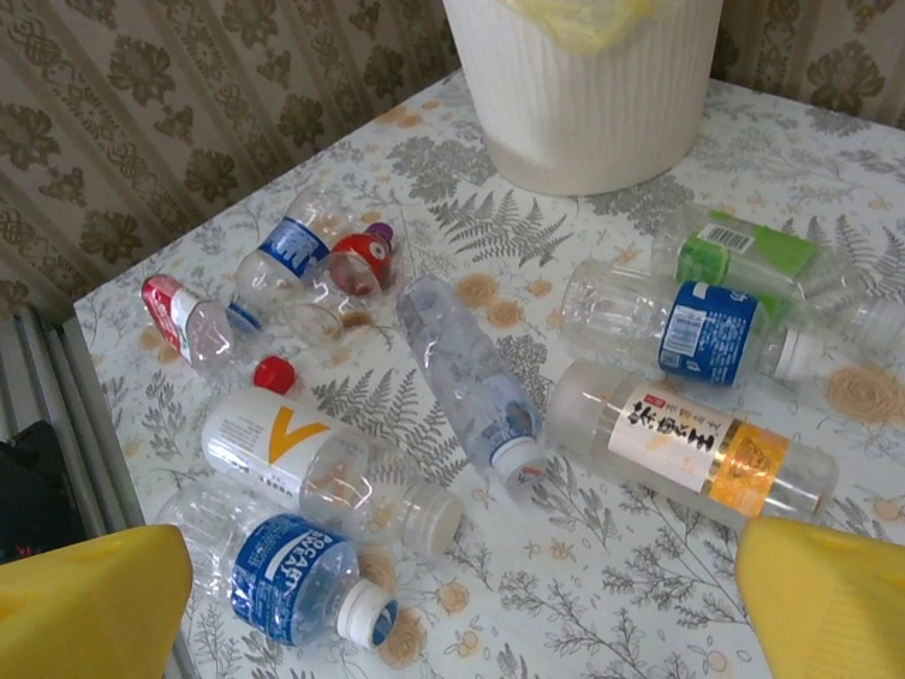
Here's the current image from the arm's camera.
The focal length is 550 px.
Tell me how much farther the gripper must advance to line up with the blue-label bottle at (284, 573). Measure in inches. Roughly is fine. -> 6 in
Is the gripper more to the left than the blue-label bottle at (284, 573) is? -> no
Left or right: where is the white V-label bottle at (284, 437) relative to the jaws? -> left
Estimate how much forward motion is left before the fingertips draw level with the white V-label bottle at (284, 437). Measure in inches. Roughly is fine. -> 9 in
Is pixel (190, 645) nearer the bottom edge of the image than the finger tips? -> yes
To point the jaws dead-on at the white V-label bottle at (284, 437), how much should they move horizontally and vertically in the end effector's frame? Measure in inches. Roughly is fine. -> left by 4 in, down by 5 in
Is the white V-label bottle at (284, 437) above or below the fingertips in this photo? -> above
